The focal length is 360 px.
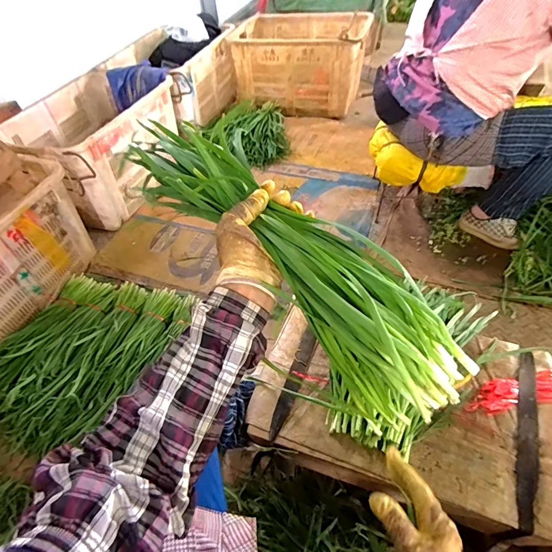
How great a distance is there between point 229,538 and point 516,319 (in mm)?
999

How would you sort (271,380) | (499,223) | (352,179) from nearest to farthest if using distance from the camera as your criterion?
(271,380) → (499,223) → (352,179)

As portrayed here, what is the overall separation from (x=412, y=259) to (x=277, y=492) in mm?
877

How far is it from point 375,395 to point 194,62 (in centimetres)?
175.0

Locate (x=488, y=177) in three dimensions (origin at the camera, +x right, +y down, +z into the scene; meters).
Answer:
(0.656, -0.294, 1.173)

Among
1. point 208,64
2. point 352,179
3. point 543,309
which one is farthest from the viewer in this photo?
point 208,64

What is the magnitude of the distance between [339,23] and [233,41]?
53.9cm

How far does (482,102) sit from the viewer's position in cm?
97.6

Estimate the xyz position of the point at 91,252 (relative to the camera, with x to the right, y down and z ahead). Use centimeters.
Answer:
(-67.0, -7.7, 131.0)

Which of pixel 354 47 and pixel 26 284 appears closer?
pixel 26 284

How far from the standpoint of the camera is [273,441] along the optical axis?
23.72 inches

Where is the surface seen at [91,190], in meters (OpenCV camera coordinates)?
(-0.663, -0.296, 1.319)

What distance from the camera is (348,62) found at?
172.6 cm

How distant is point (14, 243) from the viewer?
1.005 meters

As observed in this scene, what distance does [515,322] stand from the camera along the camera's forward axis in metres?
1.030

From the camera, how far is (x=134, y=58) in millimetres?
1975

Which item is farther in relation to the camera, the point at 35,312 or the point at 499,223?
the point at 499,223

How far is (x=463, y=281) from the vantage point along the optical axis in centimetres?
114.9

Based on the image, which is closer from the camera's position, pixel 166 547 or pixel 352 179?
pixel 166 547

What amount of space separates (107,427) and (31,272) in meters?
0.984

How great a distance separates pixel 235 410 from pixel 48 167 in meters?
1.048

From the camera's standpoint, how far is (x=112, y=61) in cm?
192.3

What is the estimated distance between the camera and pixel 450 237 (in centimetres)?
127.6
